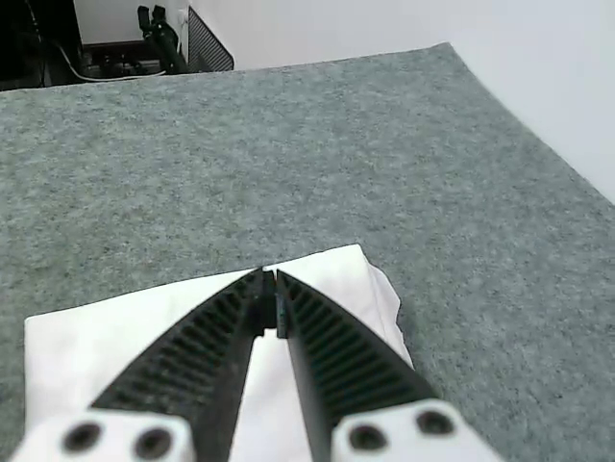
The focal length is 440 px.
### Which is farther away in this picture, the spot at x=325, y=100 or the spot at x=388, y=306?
spot at x=325, y=100

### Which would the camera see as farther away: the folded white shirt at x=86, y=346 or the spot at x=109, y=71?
spot at x=109, y=71

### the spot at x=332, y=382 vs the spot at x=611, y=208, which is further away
spot at x=611, y=208

